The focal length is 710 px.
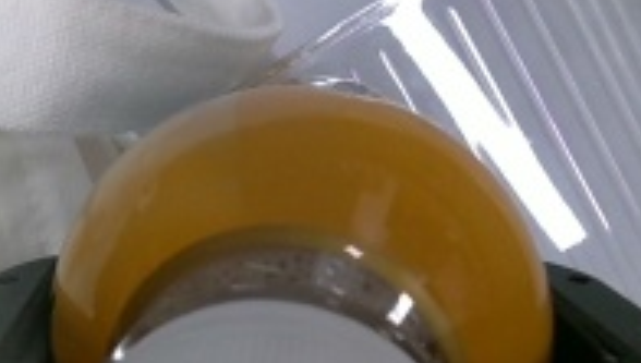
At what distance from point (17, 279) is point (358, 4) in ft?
0.497

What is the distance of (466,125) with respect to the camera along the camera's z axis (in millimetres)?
228

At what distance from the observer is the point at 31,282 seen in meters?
0.091

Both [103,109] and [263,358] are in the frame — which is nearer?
[263,358]

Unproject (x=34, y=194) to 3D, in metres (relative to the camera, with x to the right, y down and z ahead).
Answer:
(-0.067, 0.003, 0.159)

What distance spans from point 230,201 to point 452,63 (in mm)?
160

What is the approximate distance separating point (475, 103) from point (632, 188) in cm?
5.5

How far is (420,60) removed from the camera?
8.81 inches

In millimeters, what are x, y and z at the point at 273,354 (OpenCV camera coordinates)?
(-4, 15, 58)

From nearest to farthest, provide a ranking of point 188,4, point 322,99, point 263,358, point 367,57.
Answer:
point 263,358 → point 322,99 → point 188,4 → point 367,57

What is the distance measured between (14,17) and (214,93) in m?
0.044

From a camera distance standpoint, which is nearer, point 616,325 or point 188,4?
point 616,325

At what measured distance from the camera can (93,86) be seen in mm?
116

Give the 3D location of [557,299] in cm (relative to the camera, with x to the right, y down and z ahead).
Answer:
(3.0, 1.5, 9.5)

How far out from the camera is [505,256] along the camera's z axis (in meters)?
0.083

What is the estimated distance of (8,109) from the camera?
107mm

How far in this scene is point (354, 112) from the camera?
83mm

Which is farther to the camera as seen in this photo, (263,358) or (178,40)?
(178,40)

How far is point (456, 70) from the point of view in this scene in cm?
22.5

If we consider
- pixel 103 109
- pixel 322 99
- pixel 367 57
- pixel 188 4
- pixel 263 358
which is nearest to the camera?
pixel 263 358

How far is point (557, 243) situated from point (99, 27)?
17.0cm

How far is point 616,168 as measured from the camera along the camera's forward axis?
23.2 centimetres
